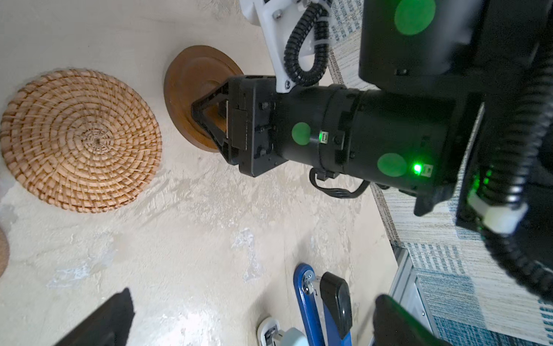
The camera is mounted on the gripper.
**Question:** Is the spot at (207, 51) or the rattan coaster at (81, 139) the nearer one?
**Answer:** Between the rattan coaster at (81, 139) and the spot at (207, 51), the nearer to the camera turns out to be the rattan coaster at (81, 139).

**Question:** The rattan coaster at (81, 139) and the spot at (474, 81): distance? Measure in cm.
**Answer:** The rattan coaster at (81, 139) and the spot at (474, 81) are 24.8 centimetres apart.

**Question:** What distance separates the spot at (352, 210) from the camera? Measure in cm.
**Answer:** The z-distance from the camera to the spot at (352, 210) is 45.9 centimetres.

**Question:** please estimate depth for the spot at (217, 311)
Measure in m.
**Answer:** The camera is separated from the spot at (217, 311) by 0.250 metres.

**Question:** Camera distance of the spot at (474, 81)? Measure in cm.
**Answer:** The camera is separated from the spot at (474, 81) by 12.1 centimetres.

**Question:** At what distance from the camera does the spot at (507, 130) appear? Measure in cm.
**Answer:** Looking through the camera, the spot at (507, 130) is about 10.7 centimetres away.

